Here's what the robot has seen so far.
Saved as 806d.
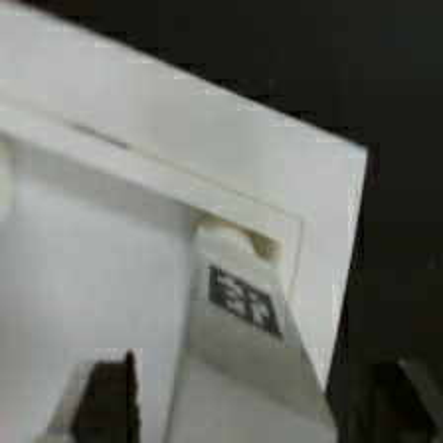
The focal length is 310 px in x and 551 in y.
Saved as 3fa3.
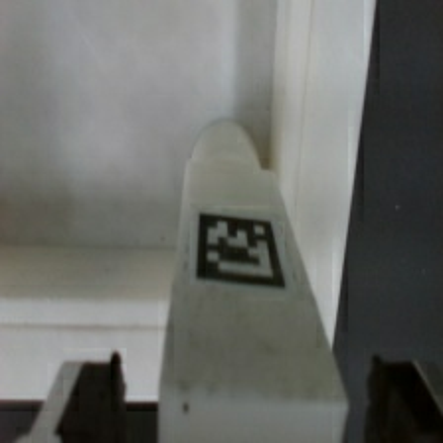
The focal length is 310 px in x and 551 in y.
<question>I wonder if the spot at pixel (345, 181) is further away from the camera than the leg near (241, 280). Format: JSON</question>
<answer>{"answer": true}</answer>
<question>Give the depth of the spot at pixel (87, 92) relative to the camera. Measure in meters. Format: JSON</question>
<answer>{"answer_m": 0.132}</answer>
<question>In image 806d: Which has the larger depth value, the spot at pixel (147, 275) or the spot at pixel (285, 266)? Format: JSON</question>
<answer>{"answer": "spot at pixel (147, 275)"}</answer>
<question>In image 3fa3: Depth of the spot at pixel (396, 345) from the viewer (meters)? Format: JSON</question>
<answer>{"answer_m": 0.170}</answer>
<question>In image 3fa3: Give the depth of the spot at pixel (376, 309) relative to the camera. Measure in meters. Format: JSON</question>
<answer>{"answer_m": 0.165}</answer>
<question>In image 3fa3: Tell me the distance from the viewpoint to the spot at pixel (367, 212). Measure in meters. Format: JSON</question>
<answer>{"answer_m": 0.152}</answer>
